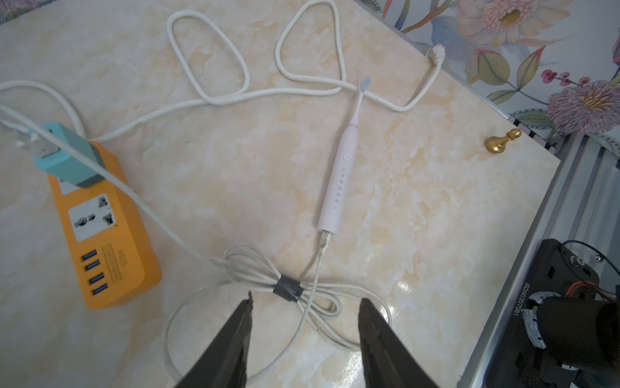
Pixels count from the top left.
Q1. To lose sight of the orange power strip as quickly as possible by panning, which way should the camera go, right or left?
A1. right

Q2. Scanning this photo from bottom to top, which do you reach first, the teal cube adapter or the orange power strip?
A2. the orange power strip

